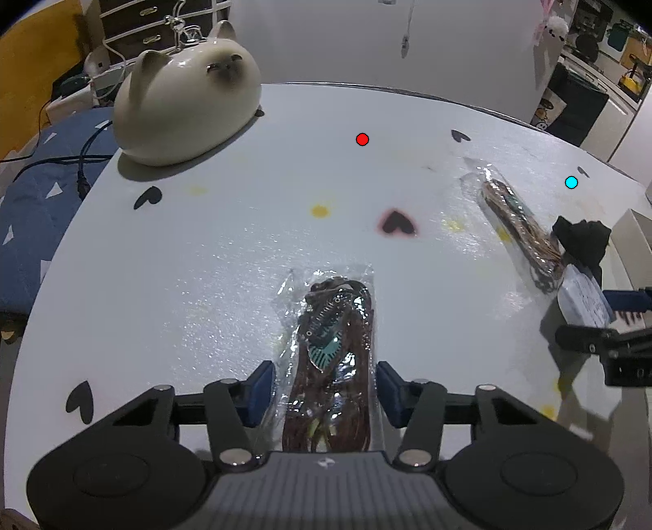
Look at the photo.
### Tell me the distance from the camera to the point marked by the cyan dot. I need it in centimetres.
30.8

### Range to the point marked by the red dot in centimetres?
28.8

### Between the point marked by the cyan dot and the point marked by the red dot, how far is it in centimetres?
31.9

